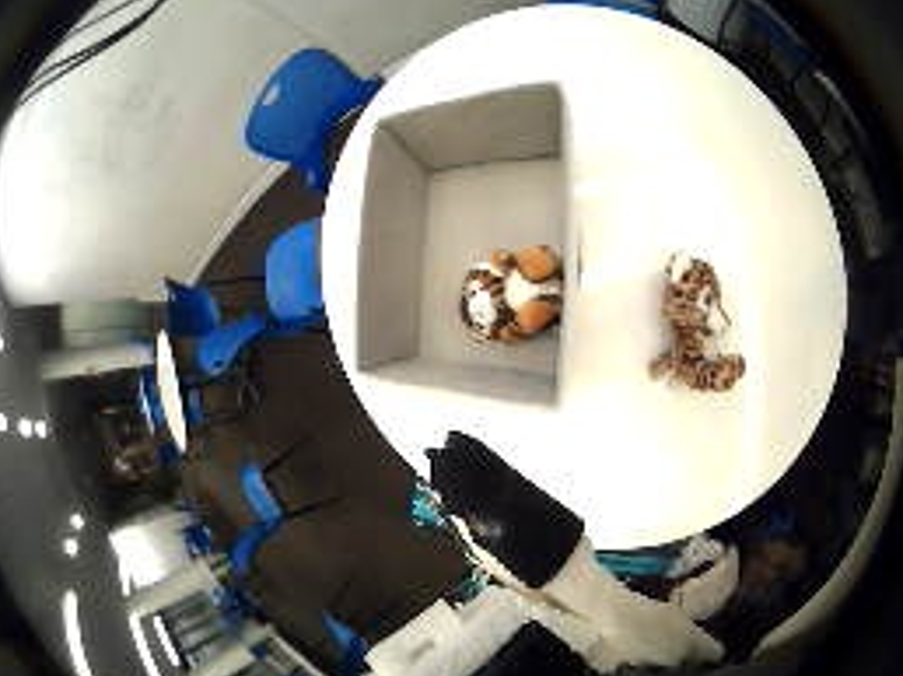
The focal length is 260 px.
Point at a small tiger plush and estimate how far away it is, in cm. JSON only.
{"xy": [509, 302], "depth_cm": 29.3}
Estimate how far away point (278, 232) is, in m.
1.88
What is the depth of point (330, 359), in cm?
170.5
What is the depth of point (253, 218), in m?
2.07
